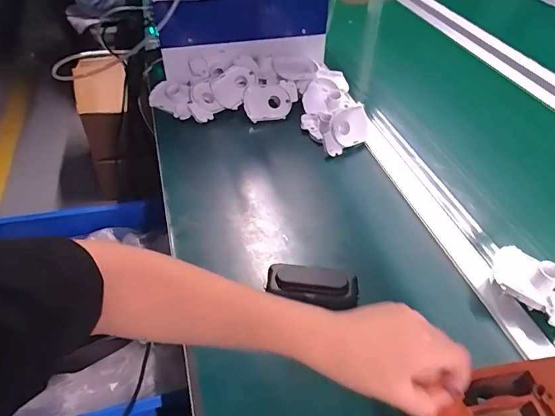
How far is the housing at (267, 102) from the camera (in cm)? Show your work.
Opposite edges: (243, 98), (298, 98)
Real size ≈ 10.3 cm
Apparent size = 298 - 243 = 55 px
Focal length ≈ 420 px
Depth = focal length * real size / apparent size = 420 * 10.3 / 55 = 78.7 cm
